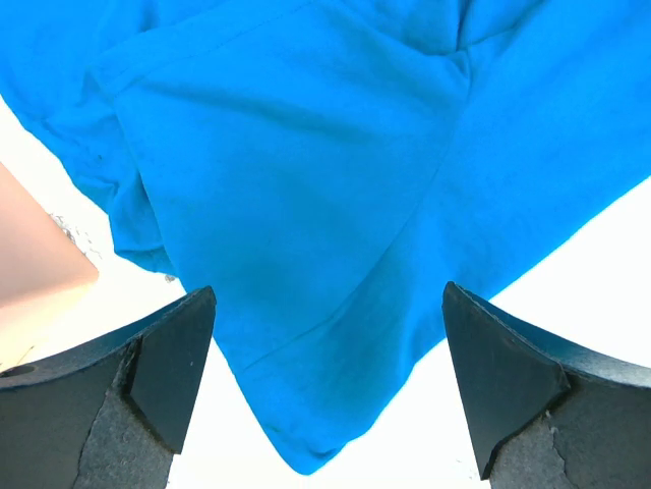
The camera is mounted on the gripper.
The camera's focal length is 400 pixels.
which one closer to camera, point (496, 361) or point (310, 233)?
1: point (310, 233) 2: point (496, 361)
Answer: 2
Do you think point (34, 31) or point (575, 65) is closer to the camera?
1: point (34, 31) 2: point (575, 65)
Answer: 2
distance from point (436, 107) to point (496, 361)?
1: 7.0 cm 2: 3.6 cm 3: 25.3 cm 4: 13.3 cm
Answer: 4
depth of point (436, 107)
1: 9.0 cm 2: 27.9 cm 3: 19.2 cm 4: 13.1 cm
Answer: 3
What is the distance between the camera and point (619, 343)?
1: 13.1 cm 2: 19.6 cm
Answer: 2
